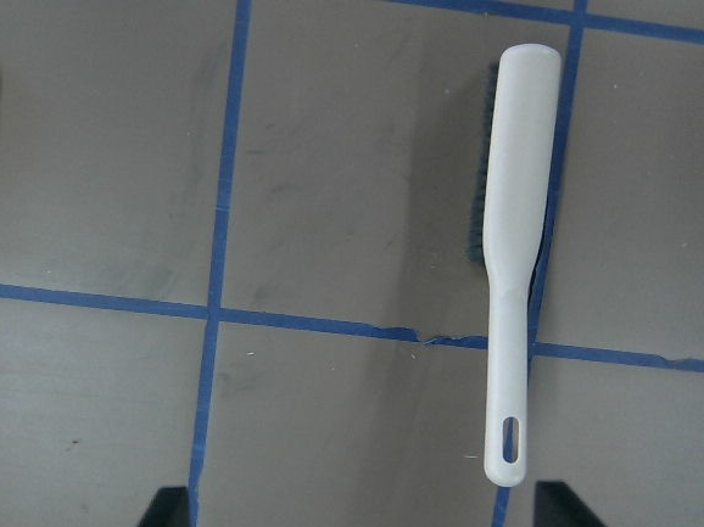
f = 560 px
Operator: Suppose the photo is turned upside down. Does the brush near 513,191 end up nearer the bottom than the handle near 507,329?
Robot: yes
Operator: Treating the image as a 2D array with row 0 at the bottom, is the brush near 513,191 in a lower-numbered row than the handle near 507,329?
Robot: no
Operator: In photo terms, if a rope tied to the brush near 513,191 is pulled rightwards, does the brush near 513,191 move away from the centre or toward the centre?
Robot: away from the centre
